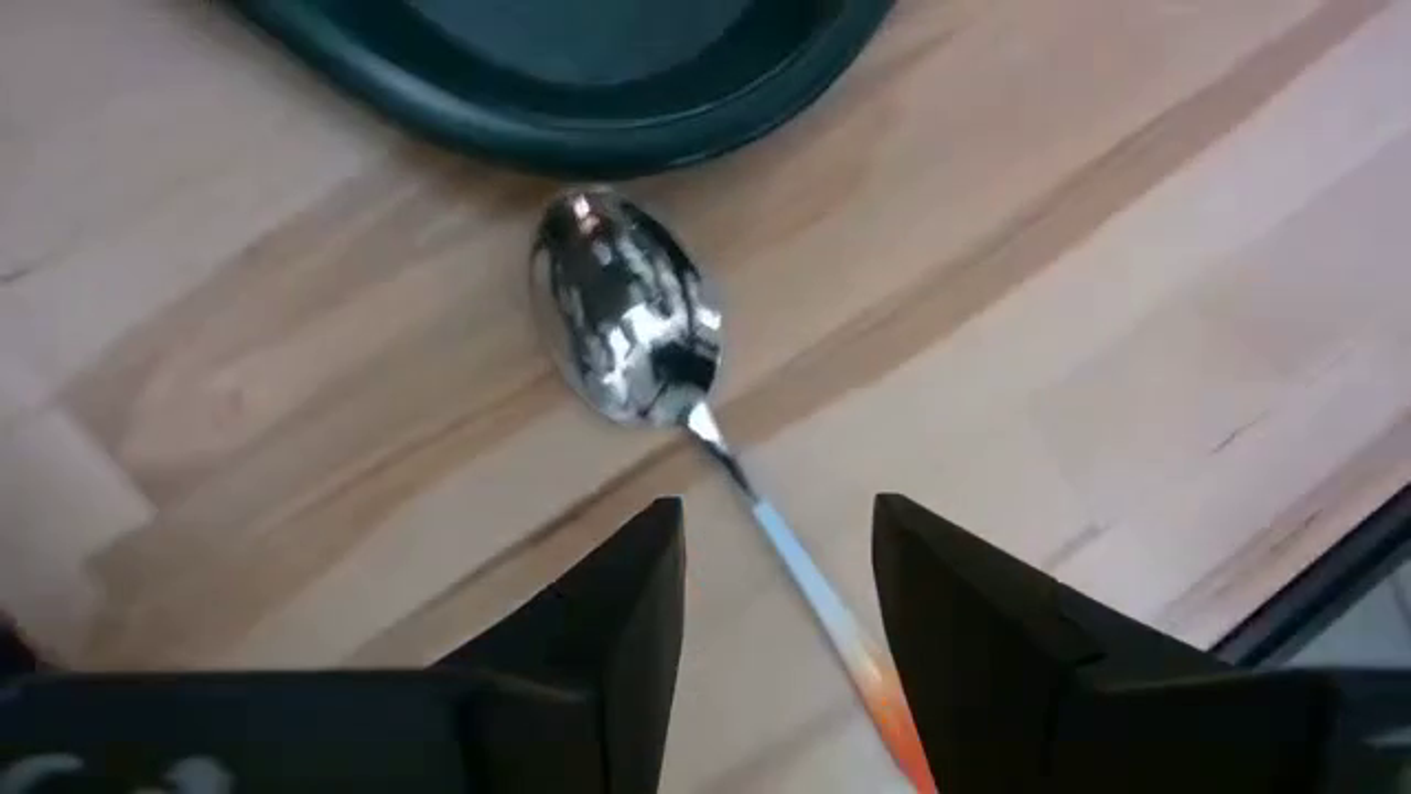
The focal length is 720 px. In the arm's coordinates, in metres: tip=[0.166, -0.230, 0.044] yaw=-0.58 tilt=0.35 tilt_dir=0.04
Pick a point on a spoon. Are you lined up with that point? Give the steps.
Spoon: at (629, 331)
Going straight down, the gripper lands at: (685, 450)
Offset right in the image: about -0.014 m
Offset up in the image: about 0.028 m
Image right, in the arm's axes = (cos(yaw), sin(yaw)) = (cos(-0.58), sin(-0.58)) = (0.836, -0.548)
Image up, in the arm's axes = (-sin(yaw), cos(yaw)) = (0.548, 0.836)
Move = offset right * image right + offset up * image up = -0.014 * (0.836, -0.548) + 0.028 * (0.548, 0.836) = (0.004, 0.031) m
New position = tip + move = (0.166, -0.230) + (0.004, 0.031) = (0.170, -0.199) m
Length of the move = sqrt(0.004^2 + 0.031^2) = 0.031 m
Lined up (within 0.02 m)? 0.031 >= 0.02, so no
